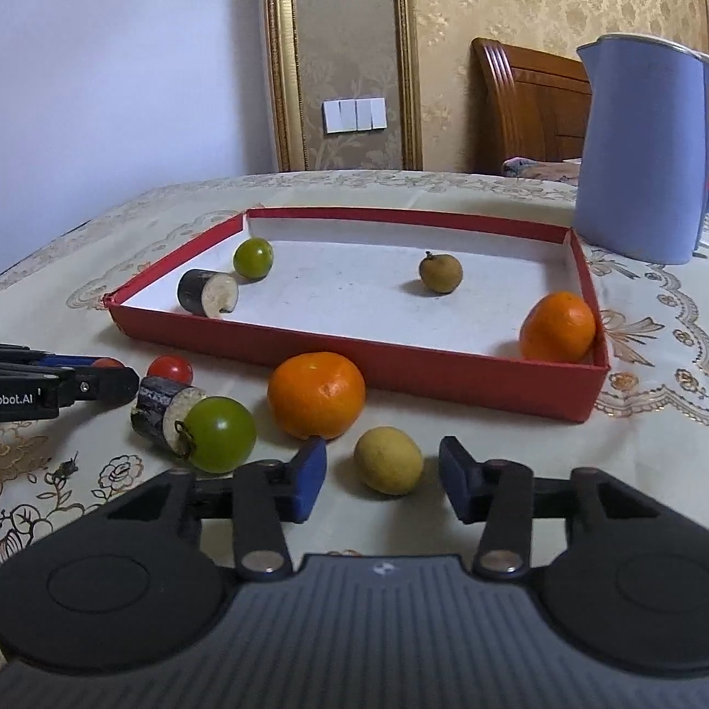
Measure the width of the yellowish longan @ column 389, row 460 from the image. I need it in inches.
1.1
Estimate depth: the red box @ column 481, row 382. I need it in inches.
7.2
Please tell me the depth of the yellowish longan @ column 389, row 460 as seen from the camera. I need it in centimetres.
14.3
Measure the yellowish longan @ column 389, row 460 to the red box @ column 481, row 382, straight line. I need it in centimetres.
6.3
